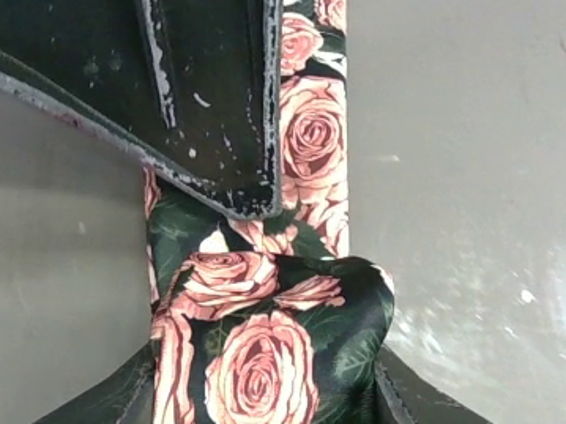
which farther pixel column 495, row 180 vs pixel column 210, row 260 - Pixel column 495, row 180
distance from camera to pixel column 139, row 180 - 168 millimeters
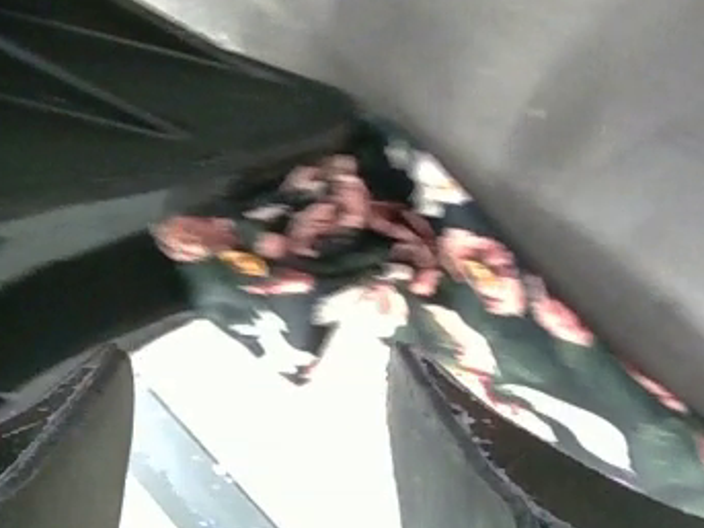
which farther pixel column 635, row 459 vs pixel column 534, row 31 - Pixel column 635, row 459
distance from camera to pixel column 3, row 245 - 117 millimeters
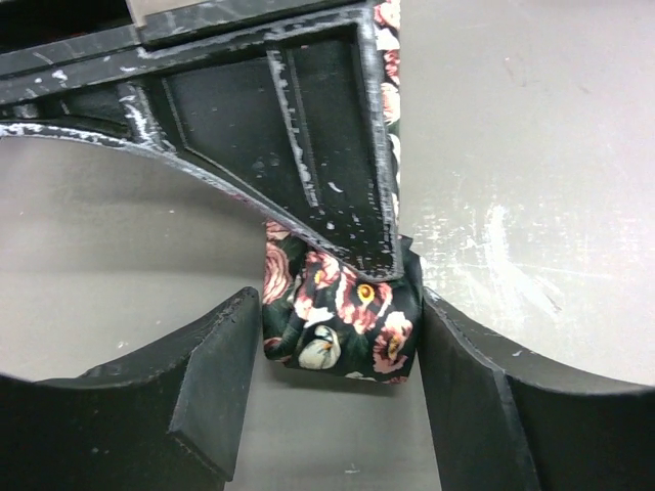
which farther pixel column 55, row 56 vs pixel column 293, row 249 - Pixel column 293, row 249
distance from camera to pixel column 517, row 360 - 80 millimeters
